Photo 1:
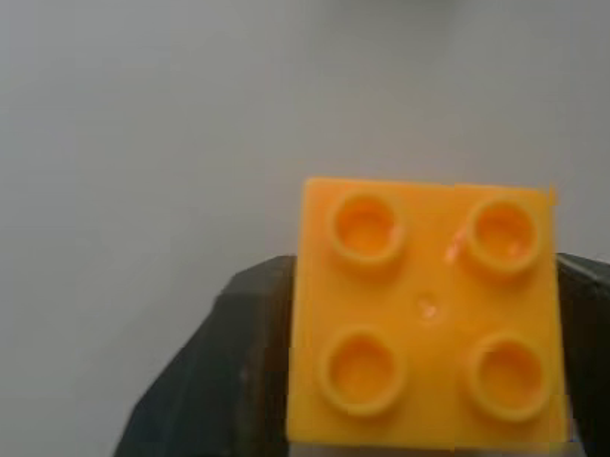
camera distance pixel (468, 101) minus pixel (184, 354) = 0.04 m.
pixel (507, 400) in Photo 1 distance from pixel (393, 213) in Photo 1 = 0.03 m.
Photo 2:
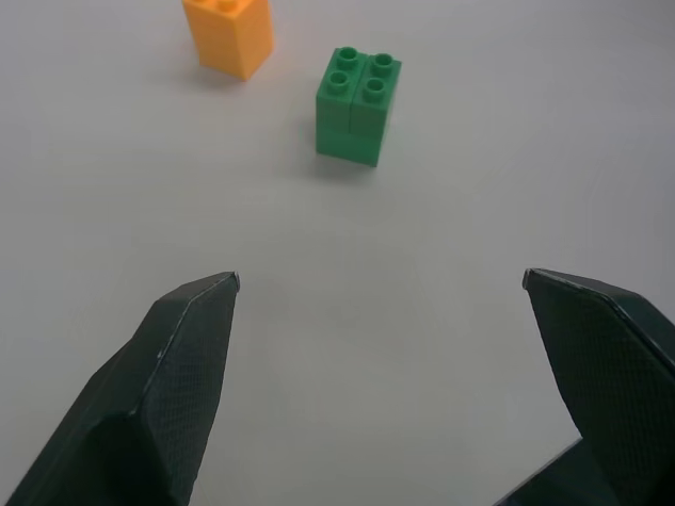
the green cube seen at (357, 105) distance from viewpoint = 0.17 m.
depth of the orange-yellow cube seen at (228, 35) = 0.20 m.
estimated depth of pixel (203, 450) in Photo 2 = 0.07 m.
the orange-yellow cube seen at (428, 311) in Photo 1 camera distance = 0.08 m.
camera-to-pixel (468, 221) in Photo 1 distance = 0.08 m.
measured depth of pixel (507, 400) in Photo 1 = 0.07 m.
